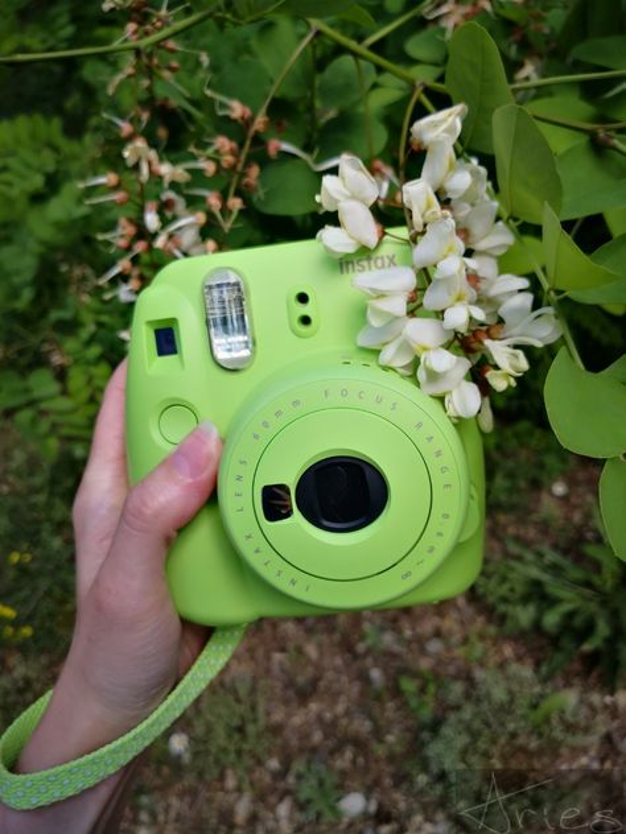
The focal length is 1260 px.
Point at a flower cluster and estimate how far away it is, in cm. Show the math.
Location: (444, 276)
Opposite edges: (412, 126), (491, 424)
Apparent size = sqrt((491 - 412)**2 + (424 - 126)**2) = 308 px
Physical size ~ 9.1 cm
Depth = focal length * physical size / apparent size = 1260 * 9.1 / 308 = 37.2 cm
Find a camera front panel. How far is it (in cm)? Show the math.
Location: (362, 444)
Opposite edges: (225, 454), (462, 517)
Apparent size = sqrt((462 - 225)**2 + (517 - 454)**2) = 245 px
Physical size ~ 7.5 cm
Depth = focal length * physical size / apparent size = 1260 * 7.5 / 245 = 38.6 cm
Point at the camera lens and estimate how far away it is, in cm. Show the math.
Location: (341, 494)
Opposite edges: (296, 496), (387, 491)
Apparent size = sqrt((387 - 296)**2 + (496 - 491)**2) = 91 px
Physical size ~ 2.8 cm
Depth = focal length * physical size / apparent size = 1260 * 2.8 / 91 = 38.8 cm
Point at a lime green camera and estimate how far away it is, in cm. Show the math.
Location: (299, 442)
Opposite edges: (185, 260), (399, 606)
Apparent size = sqrt((399 - 185)**2 + (606 - 260)**2) = 407 px
Physical size ~ 12.5 cm
Depth = focal length * physical size / apparent size = 1260 * 12.5 / 407 = 38.7 cm
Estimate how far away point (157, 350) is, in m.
0.405
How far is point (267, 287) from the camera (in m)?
0.399
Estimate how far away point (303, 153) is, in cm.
42.5
